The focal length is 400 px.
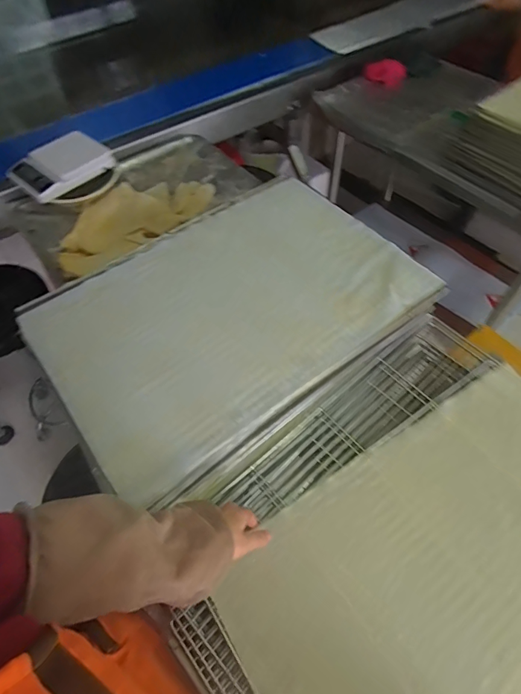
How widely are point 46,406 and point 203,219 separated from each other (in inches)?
39.46

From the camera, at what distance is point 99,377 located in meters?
0.582

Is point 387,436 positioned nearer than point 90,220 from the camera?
Yes

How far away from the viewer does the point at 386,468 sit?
23.49 inches

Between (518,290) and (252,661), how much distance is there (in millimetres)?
1224

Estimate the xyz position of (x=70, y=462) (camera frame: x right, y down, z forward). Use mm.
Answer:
(-384, 234, 813)

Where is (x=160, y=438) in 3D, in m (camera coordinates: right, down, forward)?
(-0.131, 0.121, 0.530)

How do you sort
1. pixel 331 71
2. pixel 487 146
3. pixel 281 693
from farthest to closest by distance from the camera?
pixel 331 71
pixel 487 146
pixel 281 693

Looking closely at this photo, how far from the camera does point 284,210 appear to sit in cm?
77.4

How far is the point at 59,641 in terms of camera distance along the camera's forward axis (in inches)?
9.90

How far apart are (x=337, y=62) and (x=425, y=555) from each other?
1475 mm

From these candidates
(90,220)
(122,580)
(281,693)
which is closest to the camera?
(122,580)

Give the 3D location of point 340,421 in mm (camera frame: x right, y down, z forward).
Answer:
(131, 122, 659)

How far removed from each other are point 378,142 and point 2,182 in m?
1.050

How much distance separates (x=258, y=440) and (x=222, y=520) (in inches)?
7.04

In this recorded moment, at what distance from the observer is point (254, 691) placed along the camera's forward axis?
0.466 m

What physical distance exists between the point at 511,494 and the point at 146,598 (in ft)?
1.657

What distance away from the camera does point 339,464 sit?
62.4 cm

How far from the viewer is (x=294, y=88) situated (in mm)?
1334

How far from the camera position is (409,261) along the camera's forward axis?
681mm

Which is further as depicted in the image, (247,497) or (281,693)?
(247,497)

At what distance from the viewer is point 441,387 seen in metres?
0.688

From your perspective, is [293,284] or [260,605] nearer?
[260,605]
